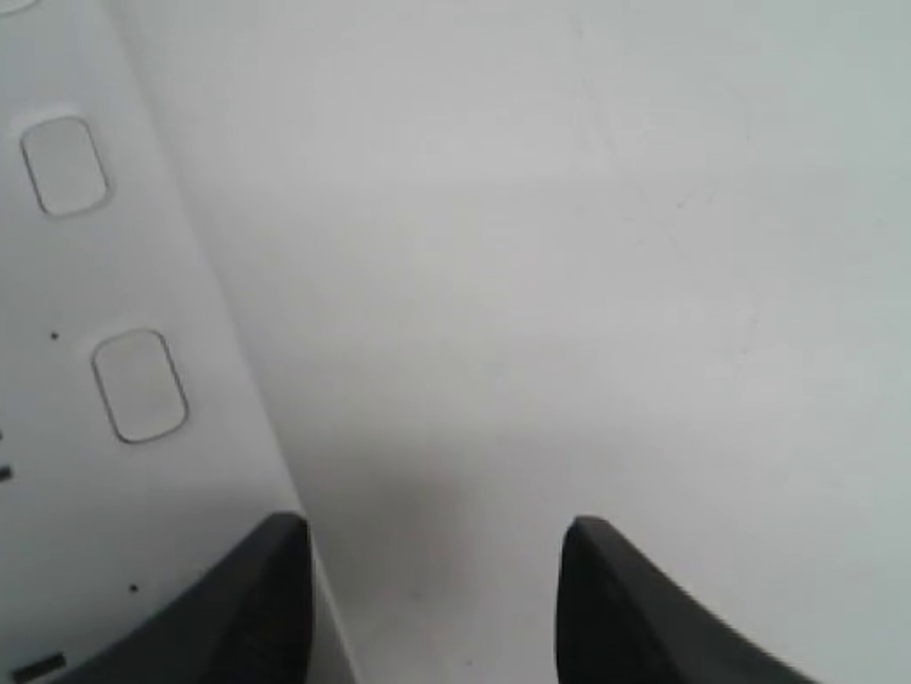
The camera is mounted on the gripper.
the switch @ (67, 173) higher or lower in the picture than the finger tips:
Higher
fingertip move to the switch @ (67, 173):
Left 6 centimeters, then up 6 centimeters, then forward 5 centimeters
